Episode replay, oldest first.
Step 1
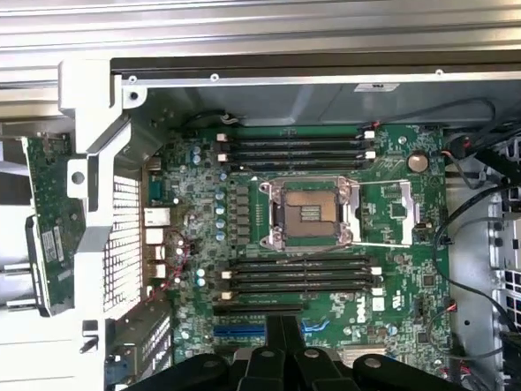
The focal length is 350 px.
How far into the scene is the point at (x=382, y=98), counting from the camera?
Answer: 28.1 centimeters.
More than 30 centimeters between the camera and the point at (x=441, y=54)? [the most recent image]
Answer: No.
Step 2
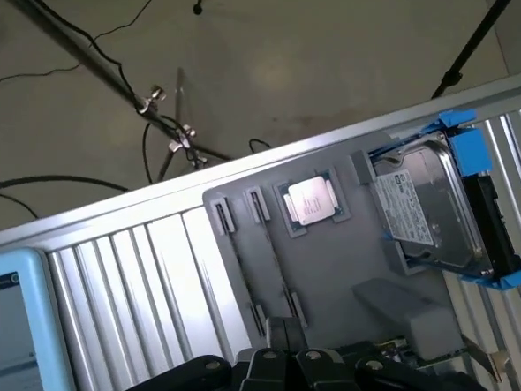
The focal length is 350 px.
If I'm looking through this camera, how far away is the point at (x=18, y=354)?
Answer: 32.2 centimeters.
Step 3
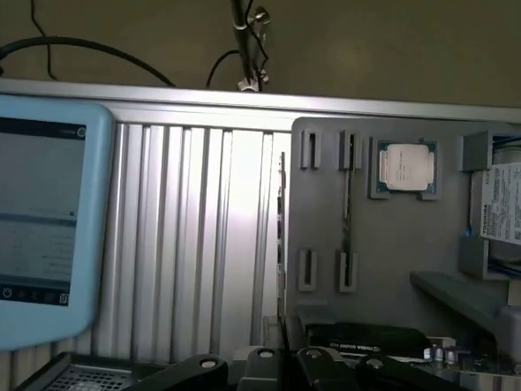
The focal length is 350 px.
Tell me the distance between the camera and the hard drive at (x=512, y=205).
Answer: 26.9 centimeters.
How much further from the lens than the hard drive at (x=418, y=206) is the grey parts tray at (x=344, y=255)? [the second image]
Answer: 9.2 centimeters.
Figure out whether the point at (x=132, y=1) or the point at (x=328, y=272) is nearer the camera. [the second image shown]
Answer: The point at (x=328, y=272).
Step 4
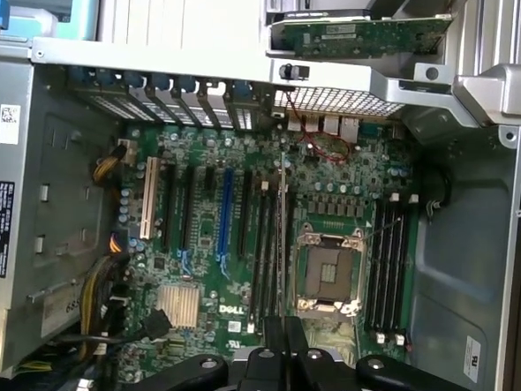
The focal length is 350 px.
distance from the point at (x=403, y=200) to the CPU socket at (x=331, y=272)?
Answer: 10.7 centimeters.
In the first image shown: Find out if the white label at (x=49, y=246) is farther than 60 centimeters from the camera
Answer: No.
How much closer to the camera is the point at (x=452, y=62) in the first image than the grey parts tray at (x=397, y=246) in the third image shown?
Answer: 11.9 centimeters.
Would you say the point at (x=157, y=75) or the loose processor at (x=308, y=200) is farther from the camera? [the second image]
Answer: The point at (x=157, y=75).
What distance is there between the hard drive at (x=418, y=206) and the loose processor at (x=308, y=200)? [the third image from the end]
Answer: 10.9 centimeters.
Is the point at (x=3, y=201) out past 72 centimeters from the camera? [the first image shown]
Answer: No.
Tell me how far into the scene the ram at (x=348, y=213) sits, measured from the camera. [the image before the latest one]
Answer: 32.8 centimeters.
